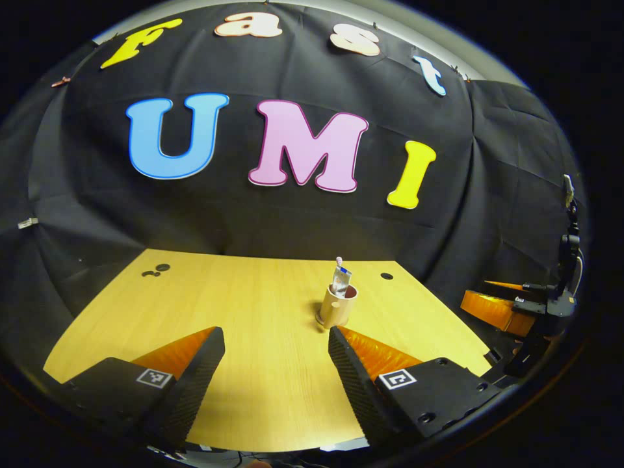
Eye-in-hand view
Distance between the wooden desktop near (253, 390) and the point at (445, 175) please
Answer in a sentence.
distance from the wooden desktop near (253, 390) to the point at (445, 175) is roughly 103.6 centimeters

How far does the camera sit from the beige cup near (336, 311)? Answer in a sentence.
From where the picture was taken, the beige cup near (336, 311) is about 43.8 centimeters away.

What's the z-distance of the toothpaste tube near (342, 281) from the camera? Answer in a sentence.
The distance from the camera to the toothpaste tube near (342, 281) is 44.1 centimeters.

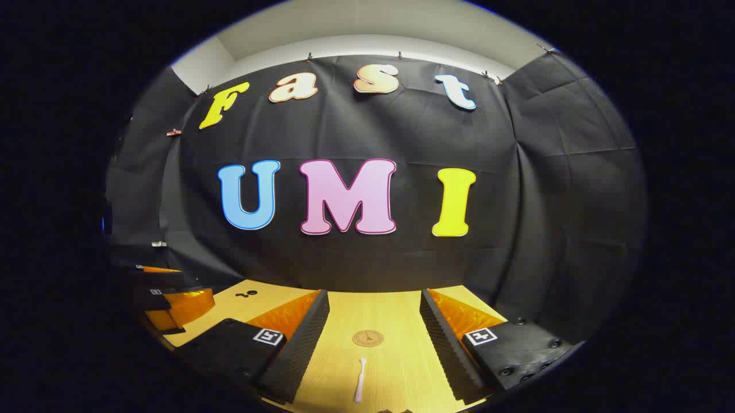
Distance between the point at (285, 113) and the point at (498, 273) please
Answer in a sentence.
distance from the point at (285, 113) to the point at (498, 273) is roughly 126.6 centimeters

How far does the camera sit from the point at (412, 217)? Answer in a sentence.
From where the picture was taken, the point at (412, 217) is about 67.8 centimeters away.

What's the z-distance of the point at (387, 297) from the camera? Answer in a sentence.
The distance from the camera to the point at (387, 297) is 67.6 centimeters.

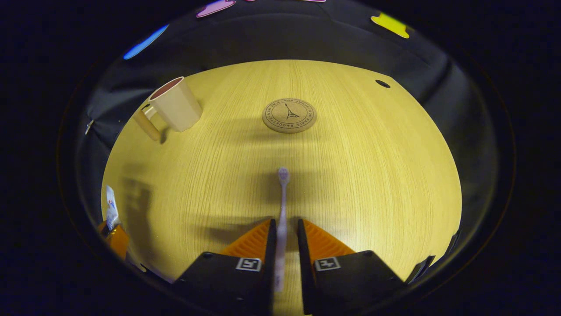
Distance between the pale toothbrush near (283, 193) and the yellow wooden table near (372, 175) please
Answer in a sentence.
distance from the pale toothbrush near (283, 193) to the yellow wooden table near (372, 175) is roughly 12.7 centimeters

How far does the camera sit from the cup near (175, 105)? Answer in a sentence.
From where the picture was taken, the cup near (175, 105) is about 16.5 centimeters away.

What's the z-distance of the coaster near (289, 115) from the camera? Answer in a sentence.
The distance from the camera to the coaster near (289, 115) is 21.9 centimeters.

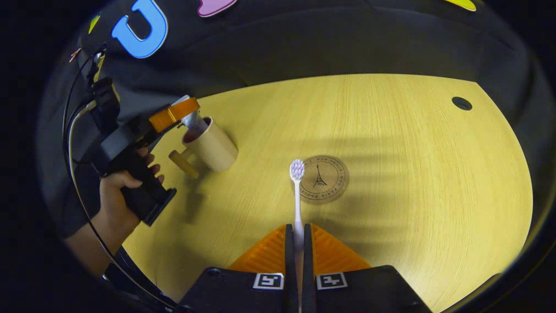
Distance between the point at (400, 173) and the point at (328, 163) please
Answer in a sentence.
distance from the point at (400, 173) to the point at (328, 163) is roughly 11.6 centimeters

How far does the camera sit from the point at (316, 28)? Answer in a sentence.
From where the picture was taken, the point at (316, 28) is about 28.9 centimeters away.

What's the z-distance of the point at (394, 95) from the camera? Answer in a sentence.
The distance from the camera to the point at (394, 95) is 31.6 centimeters.

